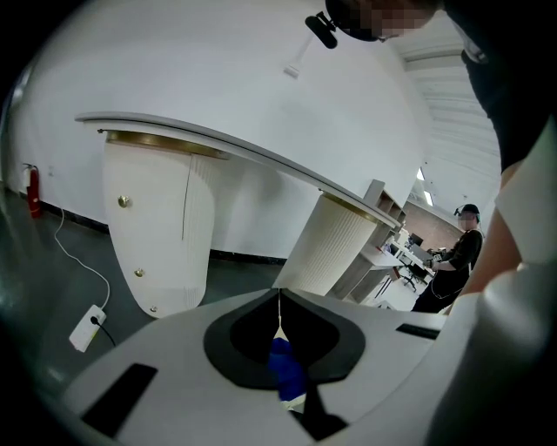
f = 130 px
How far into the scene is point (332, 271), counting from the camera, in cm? That's 54.0 cm.
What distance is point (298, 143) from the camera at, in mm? Point (298, 143) sits about 703 mm away.
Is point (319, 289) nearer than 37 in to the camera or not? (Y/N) Y
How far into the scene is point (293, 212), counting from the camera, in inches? 35.9 in, roughly.
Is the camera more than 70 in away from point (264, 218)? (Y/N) N
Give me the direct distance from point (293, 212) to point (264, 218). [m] Estimated: 0.212 m.
